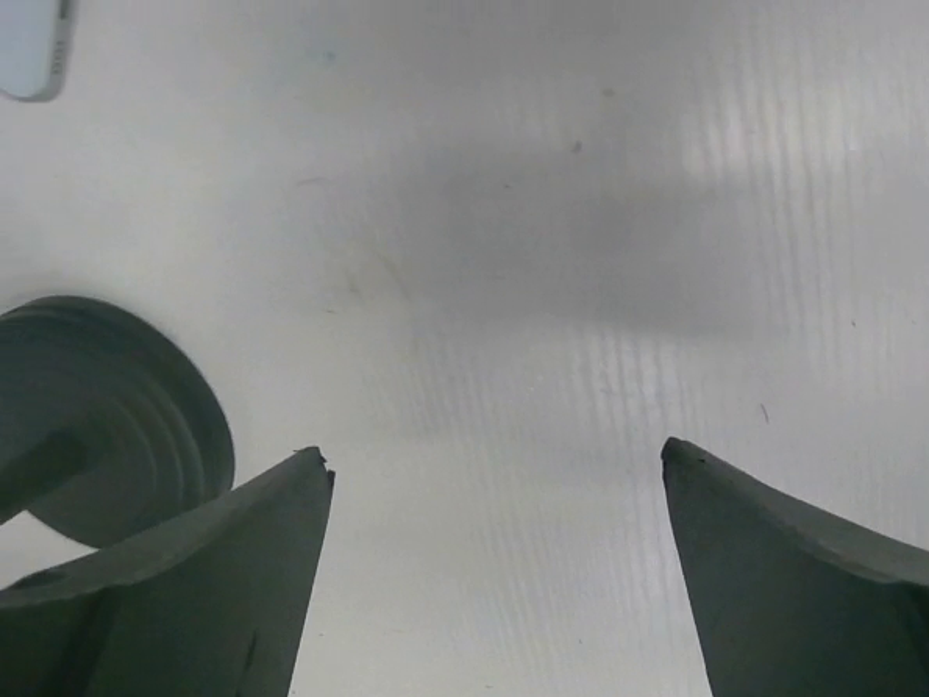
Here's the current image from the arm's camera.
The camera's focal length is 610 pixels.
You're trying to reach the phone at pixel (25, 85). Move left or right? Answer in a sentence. I'm going with left.
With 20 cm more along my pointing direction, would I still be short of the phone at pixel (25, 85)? no
